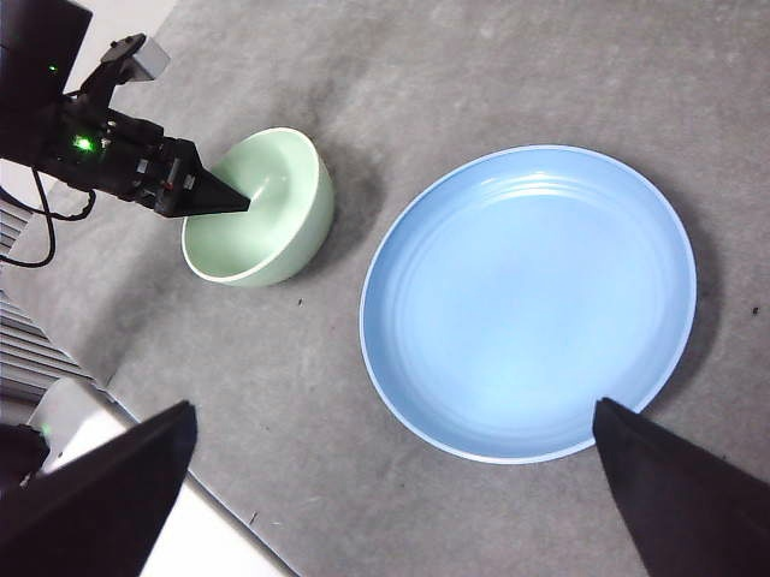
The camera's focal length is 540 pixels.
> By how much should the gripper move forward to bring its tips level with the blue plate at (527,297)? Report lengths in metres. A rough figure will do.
Around 0.21 m
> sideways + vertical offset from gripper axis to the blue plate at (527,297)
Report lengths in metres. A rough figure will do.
Right: 0.08 m and down: 0.06 m
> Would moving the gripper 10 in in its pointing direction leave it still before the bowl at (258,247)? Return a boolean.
True
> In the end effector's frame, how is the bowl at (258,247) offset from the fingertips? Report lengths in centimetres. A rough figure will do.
Left: 12 cm, down: 6 cm and forward: 34 cm
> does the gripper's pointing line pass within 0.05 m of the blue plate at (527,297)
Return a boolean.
False
